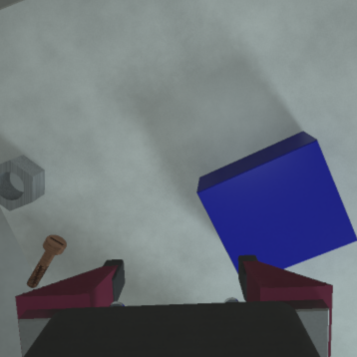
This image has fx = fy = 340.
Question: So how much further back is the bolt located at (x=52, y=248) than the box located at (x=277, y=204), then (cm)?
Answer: 5.7 centimetres.

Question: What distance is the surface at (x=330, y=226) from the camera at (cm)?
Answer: 24.3 centimetres.

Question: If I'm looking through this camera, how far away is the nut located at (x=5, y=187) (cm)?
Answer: 29.8 centimetres.

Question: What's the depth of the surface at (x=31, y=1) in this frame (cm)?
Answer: 26.0 centimetres.

